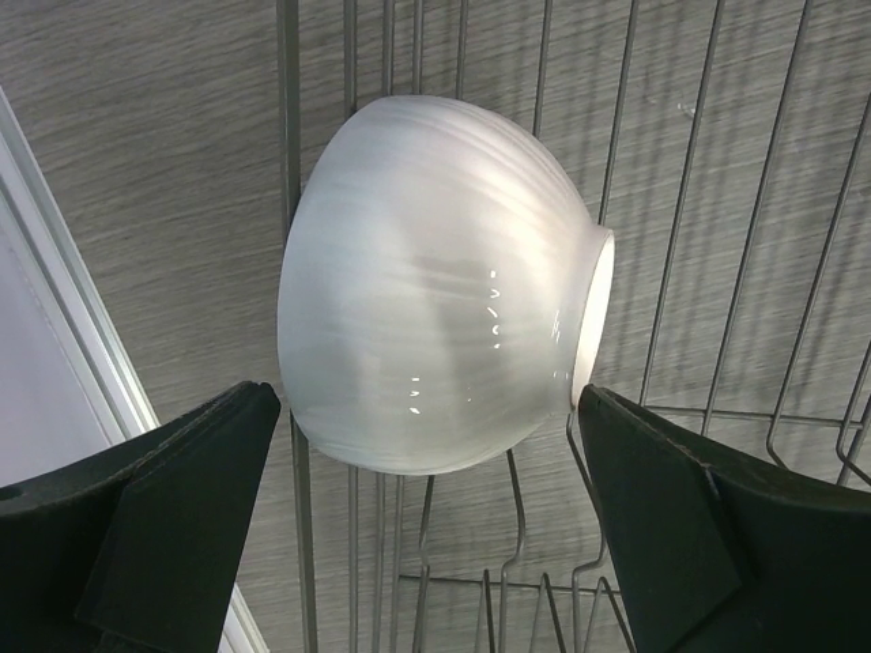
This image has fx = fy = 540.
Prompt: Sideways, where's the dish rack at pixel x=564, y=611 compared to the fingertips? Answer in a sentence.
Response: Relative to the jaws, the side-to-side position of the dish rack at pixel x=564, y=611 is 77 mm to the right.

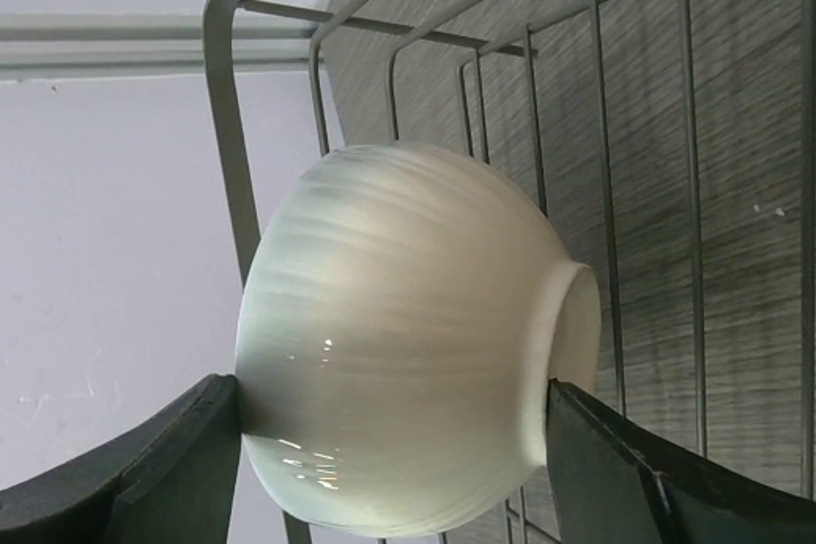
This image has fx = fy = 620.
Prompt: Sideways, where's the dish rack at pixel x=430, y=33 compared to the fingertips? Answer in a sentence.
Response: Relative to the jaws, the side-to-side position of the dish rack at pixel x=430, y=33 is 12 mm to the right.

